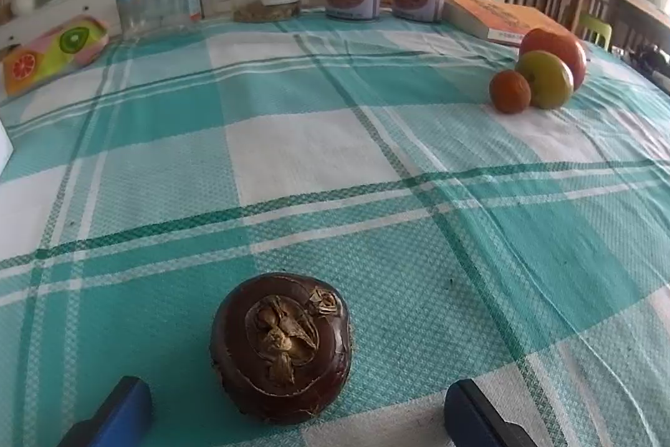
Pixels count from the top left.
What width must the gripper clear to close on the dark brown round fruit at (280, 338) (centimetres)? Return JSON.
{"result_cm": 3.9}
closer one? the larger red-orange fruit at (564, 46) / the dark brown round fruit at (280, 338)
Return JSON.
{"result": "dark brown round fruit"}
